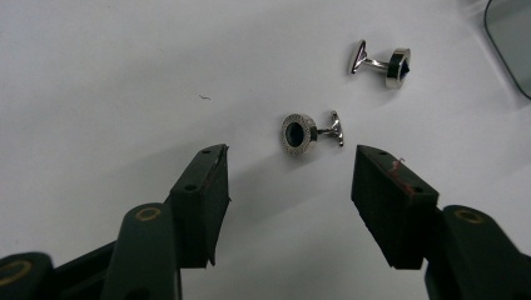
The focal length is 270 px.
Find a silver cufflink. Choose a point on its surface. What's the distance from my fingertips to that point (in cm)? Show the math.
Where the fingertips would meet: pixel (288, 168), depth ≈ 11.4 cm
Silver cufflink: pixel (395, 68), depth ≈ 12.0 cm
Ahead = object depth − fingertip depth = 12.0 − 11.4 = 0.6 cm
Right of the fingertips ≈ 4.8 cm
Down from the fingertips ≈ -4.4 cm
Distance = √(ahead² + right² + down²) = √(0.6² + 4.8² + (-4.4)²) = 6.5 cm
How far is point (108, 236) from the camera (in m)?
0.12
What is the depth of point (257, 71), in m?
0.13
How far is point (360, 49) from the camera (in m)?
0.13
